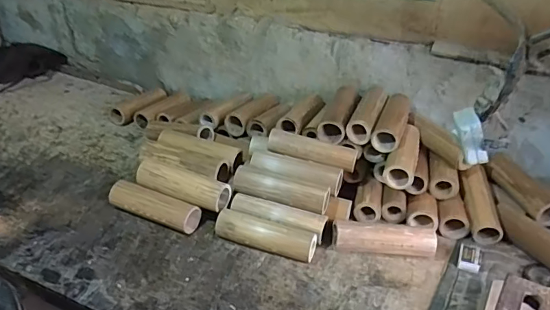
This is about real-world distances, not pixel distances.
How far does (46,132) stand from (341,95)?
2.492 ft

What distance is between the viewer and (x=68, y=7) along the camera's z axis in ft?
4.58

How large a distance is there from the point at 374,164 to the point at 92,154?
66.0 centimetres

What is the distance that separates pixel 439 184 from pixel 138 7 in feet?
3.13

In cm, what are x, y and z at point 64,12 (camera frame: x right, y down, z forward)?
(-66.7, -45.2, 140.3)

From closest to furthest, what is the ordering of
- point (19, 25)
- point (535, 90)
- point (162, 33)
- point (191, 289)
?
point (191, 289), point (535, 90), point (162, 33), point (19, 25)

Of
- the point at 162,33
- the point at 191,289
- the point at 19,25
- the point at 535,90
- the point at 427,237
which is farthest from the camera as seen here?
the point at 19,25

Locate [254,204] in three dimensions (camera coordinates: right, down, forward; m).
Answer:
(-0.039, 0.092, 0.828)

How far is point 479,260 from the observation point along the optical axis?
788 mm

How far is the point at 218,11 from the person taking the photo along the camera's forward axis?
1210 mm

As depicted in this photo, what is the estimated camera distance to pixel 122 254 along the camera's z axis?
78.1 cm

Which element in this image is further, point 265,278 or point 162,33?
point 162,33

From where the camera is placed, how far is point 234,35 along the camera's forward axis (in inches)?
46.47

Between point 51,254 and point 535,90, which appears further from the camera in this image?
point 535,90

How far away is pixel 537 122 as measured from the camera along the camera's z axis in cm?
92.3

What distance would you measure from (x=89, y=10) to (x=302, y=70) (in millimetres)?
729

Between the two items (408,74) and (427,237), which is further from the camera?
(408,74)

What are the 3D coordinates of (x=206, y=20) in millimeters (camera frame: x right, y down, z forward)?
(-187, -364, 1205)

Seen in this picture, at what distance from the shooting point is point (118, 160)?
1.04 m

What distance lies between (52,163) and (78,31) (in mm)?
585

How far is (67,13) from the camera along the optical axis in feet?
4.58

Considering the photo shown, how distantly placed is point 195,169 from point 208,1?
1.843 ft

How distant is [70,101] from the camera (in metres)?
1.30
